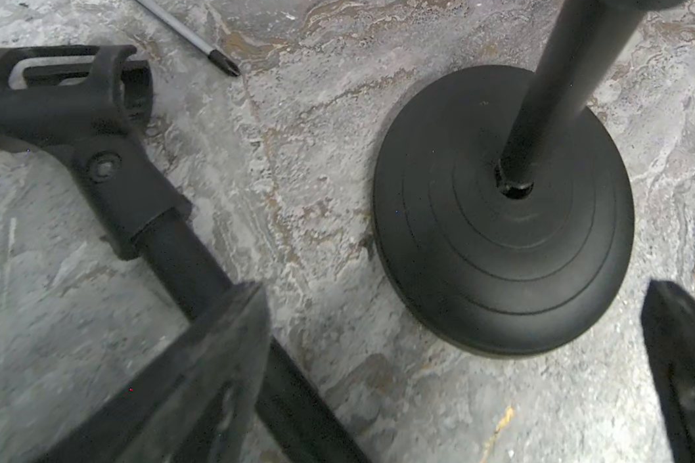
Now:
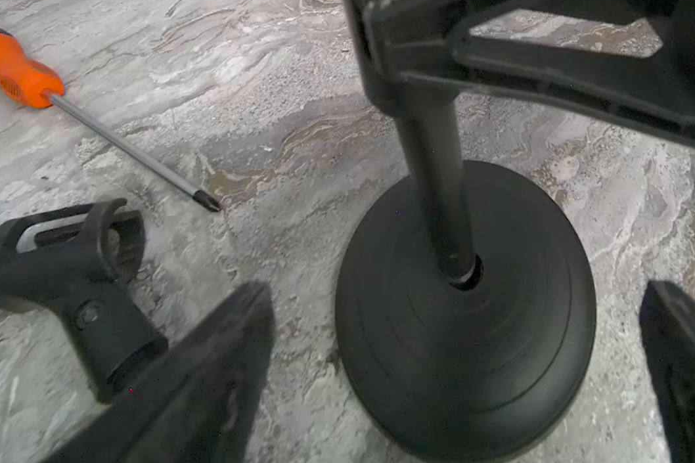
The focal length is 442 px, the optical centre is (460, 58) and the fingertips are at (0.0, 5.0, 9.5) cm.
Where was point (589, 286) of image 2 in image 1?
[630, 212]
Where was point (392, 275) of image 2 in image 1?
[439, 172]
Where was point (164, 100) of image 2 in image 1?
out of view
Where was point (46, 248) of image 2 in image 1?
[43, 88]
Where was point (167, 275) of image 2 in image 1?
[182, 135]
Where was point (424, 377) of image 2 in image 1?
[465, 275]
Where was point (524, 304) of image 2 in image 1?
[572, 221]
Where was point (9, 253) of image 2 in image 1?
[0, 88]
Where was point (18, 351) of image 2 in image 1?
[13, 191]
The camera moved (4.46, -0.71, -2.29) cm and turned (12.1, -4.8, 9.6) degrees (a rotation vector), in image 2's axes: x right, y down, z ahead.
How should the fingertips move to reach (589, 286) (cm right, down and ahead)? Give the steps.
Match in image 1: (630, 212)
Lens distortion: small
Without the rotation = (630, 212) rotated by (-12.1, 4.8, -9.6) degrees = (729, 296)
Shift in x = 729 - 589 = 140 px
Pixels from centre = 729 - 460 = 269 px
Depth = (focal length × move right - pixels from centre × move ahead) / shift = (442 × 4.46 - 269 × (-2.29)) / 140 = (1971.32 - (-616.01)) / 140 = 2587.33 / 140 = 18.5 cm
Right of the camera ≈ 5.4 cm
Down from the camera ≈ 9.0 cm
From the fingertips = (right, down, depth) - fingertips = (5.4, 9.0, 18.5) - (0.0, 5.0, 9.5) = (5.4, 4.0, 9.0) cm
Between the fingers? no
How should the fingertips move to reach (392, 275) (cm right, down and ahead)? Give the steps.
Match in image 1: (439, 172)
Lens distortion: small
Without the rotation = (439, 172) rotated by (-12.1, 4.8, -9.6) degrees = (505, 278)
Shift in x = 505 - 392 = 113 px
Pixels from centre = 505 - 460 = 45 px
Depth = (focal length × move right - pixels from centre × move ahead) / shift = (442 × 4.46 - 45 × (-2.29)) / 113 = (1971.32 - (-103.05)) / 113 = 2074.37 / 113 = 18.4 cm
Right of the camera ≈ -2.8 cm
Down from the camera ≈ 8.5 cm
From the fingertips = (right, down, depth) - fingertips = (-2.8, 8.5, 18.4) - (0.0, 5.0, 9.5) = (-2.8, 3.5, 8.9) cm
Between the fingers? no
